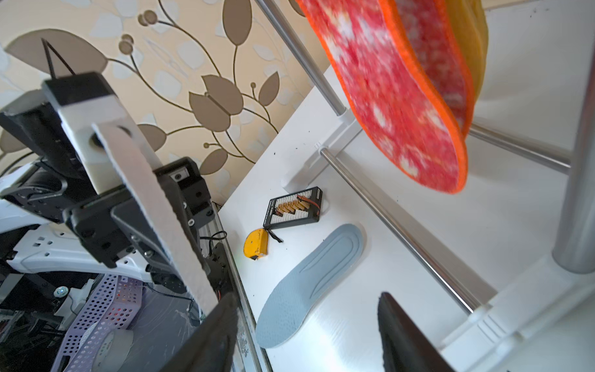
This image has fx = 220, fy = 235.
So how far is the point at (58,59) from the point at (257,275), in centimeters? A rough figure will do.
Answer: 63 cm
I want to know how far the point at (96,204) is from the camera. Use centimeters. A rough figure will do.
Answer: 18 cm
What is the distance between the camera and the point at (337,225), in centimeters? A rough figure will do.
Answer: 39 cm
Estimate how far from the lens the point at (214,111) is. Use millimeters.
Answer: 684 mm
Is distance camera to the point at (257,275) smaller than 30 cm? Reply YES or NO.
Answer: NO
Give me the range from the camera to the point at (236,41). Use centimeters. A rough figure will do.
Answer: 64 cm
